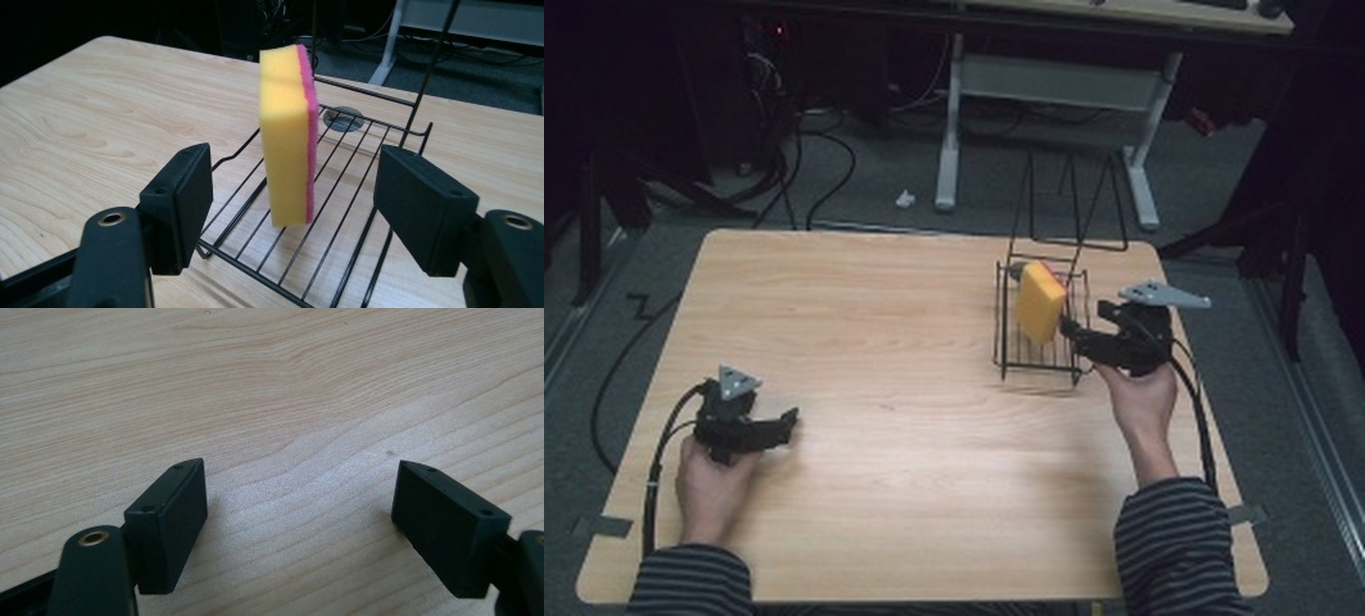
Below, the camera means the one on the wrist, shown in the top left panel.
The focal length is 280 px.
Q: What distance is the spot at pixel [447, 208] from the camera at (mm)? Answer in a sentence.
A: The camera sees the spot at pixel [447, 208] at a depth of 67 millimetres.
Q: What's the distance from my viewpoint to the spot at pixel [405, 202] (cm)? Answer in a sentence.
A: From the viewpoint of this photo, the spot at pixel [405, 202] is 8.2 centimetres away.
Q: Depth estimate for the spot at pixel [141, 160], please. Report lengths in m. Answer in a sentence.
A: Along the camera's viewing axis, the spot at pixel [141, 160] is 0.324 metres out.
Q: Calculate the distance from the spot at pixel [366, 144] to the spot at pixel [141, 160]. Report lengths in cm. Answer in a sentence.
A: The direct distance between the spot at pixel [366, 144] and the spot at pixel [141, 160] works out to 25.8 centimetres.
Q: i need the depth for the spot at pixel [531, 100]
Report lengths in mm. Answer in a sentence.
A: The distance between the lens and the spot at pixel [531, 100] is 1286 millimetres.
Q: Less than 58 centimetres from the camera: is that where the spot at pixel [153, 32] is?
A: No
